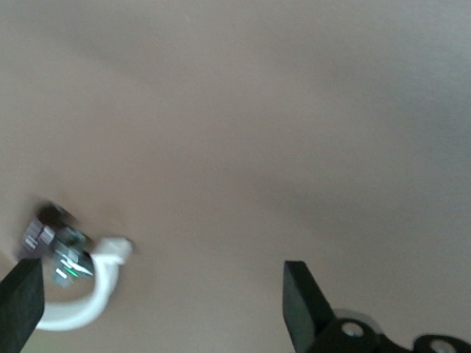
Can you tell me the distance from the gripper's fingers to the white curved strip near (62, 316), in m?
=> The white curved strip near (62, 316) is 0.300m away.
